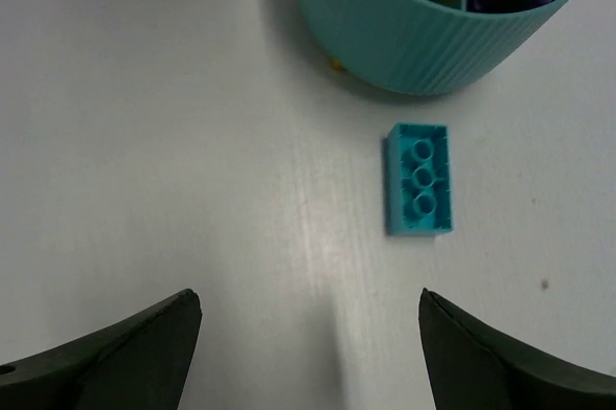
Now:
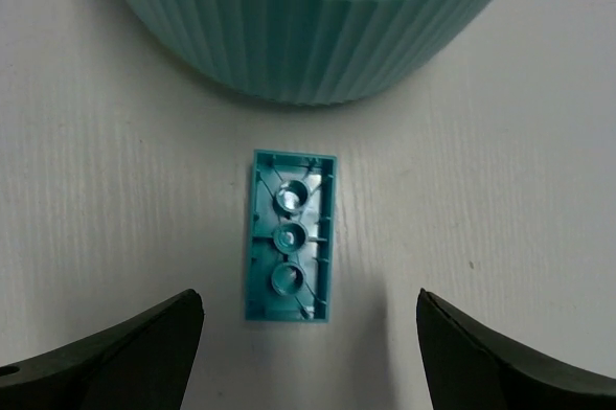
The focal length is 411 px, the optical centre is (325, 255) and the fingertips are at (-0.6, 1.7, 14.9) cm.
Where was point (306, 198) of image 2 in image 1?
[430, 152]
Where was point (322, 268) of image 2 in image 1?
[445, 196]
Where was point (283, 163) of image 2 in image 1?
[410, 133]
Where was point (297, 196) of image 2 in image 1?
[422, 152]
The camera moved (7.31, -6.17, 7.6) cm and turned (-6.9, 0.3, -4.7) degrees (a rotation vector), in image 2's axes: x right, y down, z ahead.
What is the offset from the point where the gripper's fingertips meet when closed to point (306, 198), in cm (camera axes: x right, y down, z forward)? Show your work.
In image 1: (430, 152)
Lens distortion: small
Without the rotation = (430, 152) rotated by (6.9, -0.3, 4.7) degrees = (442, 107)
Parallax in x = 442 − 306 = 136 px
Pixels from centre = 442 − 325 = 117 px
Depth = (focal length × move right − pixels from centre × move ahead) ÷ parallax = (411 × 7.31 − 117 × 7.6) ÷ 136 = (3004.41 − 889.2) ÷ 136 = 2115.21 ÷ 136 = 15.6 cm
Right of the camera = (x − centre x) × depth ÷ focal length = (306 − 325) × 15.6 ÷ 411 = -0.7 cm
Down from the camera = (y − centre y) × depth ÷ focal length = (198 − 255) × 15.6 ÷ 411 = -2.2 cm
Offset = (right, down, depth) − fingertips = (-0.7, -2.2, 15.6) − (-0.6, 1.7, 14.9) = (-0.1, -3.9, 0.7) cm
Would the fingertips close on that exact spot? no
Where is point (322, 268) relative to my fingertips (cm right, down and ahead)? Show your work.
In image 1: (445, 196)
Lens distortion: small
Without the rotation = (445, 196) rotated by (6.9, -0.3, 4.7) degrees = (452, 155)
Parallax in x = 452 − 322 = 130 px
Pixels from centre = 452 − 325 = 127 px
Depth = (focal length × move right − pixels from centre × move ahead) ÷ parallax = (411 × 7.31 − 127 × 7.6) ÷ 130 = (3004.41 − 965.2) ÷ 130 = 2039.21 ÷ 130 = 15.7 cm
Right of the camera = (x − centre x) × depth ÷ focal length = (322 − 325) × 15.7 ÷ 411 = -0.1 cm
Down from the camera = (y − centre y) × depth ÷ focal length = (268 − 255) × 15.7 ÷ 411 = 0.5 cm
Offset = (right, down, depth) − fingertips = (-0.1, 0.5, 15.7) − (-0.6, 1.7, 14.9) = (0.5, -1.2, 0.8) cm
Would the fingertips close on that exact spot? maybe
